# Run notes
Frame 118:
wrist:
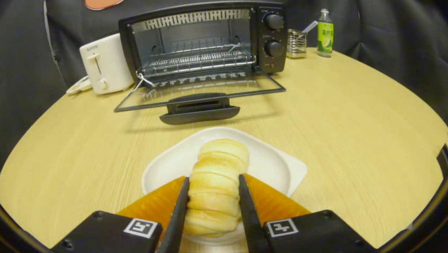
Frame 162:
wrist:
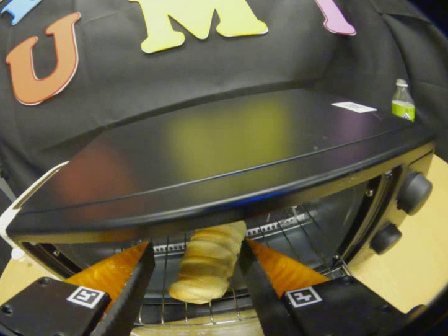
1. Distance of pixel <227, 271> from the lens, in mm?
138 millimetres
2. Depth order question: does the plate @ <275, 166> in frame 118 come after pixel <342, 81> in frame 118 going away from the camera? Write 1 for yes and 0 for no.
0
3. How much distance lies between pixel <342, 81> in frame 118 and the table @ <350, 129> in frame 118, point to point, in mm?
198 millimetres
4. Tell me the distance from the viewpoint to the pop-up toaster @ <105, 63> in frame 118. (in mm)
298 millimetres
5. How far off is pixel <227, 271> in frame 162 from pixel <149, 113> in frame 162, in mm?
426 millimetres
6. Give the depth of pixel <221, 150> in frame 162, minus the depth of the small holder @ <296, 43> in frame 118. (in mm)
-319 millimetres
